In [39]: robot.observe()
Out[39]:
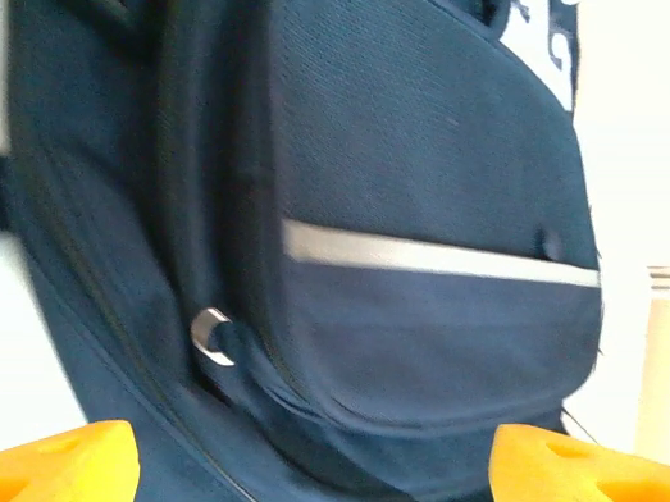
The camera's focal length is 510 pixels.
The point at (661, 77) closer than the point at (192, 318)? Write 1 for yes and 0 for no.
0

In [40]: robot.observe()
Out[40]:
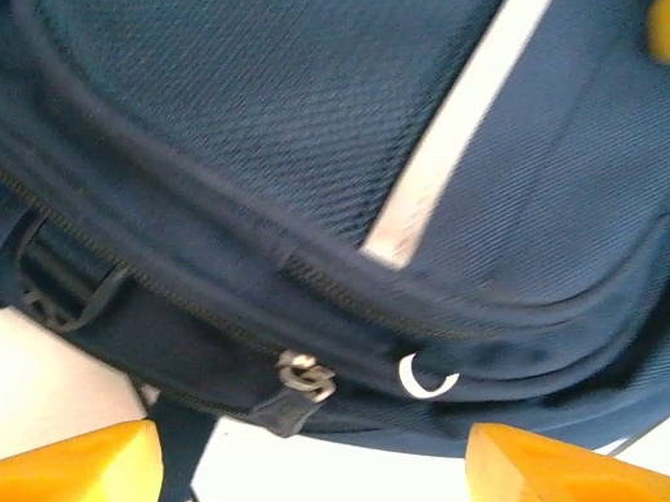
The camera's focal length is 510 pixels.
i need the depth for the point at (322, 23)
It's about 4.3 inches away.

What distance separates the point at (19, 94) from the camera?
Estimated at 4.2 inches.

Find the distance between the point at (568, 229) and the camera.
Depth: 4.6 inches.

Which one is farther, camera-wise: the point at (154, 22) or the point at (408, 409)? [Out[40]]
The point at (408, 409) is the more distant one.

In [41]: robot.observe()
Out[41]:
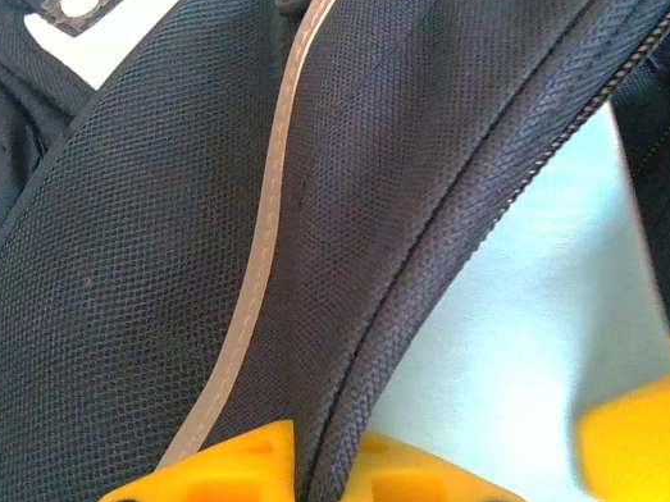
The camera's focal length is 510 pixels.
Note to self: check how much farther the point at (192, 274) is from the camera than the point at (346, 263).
1.8 inches, approximately.

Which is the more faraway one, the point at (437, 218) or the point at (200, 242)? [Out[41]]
The point at (200, 242) is farther.

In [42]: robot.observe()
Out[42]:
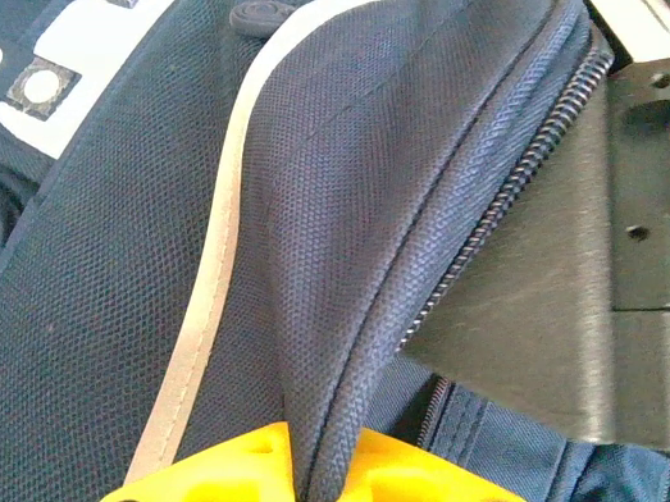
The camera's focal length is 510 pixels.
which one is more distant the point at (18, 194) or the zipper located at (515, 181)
Farther: the point at (18, 194)

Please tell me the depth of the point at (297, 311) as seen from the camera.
Its depth is about 3.4 inches.

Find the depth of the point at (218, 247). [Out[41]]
5.2 inches from the camera.

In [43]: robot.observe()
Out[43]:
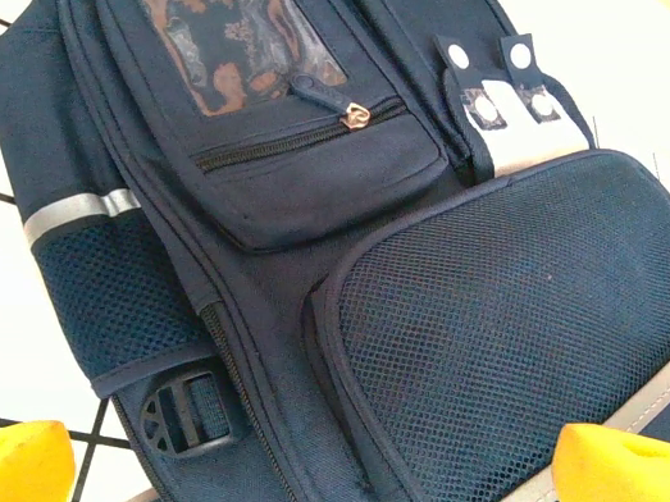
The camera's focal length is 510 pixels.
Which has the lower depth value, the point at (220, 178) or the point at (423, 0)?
The point at (220, 178) is nearer.

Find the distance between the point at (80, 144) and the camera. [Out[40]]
Estimated at 4.2 inches.

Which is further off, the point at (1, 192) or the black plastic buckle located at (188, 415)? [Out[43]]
The point at (1, 192) is deeper.

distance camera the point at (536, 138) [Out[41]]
Roughly 2.7 inches.

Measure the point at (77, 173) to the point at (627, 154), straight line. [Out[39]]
That's roughly 25.9 inches.

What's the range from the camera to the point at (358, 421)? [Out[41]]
Its depth is about 2.7 inches.

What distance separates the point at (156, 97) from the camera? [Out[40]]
About 3.9 inches.

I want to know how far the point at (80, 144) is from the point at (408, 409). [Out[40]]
That's roughly 3.9 inches.

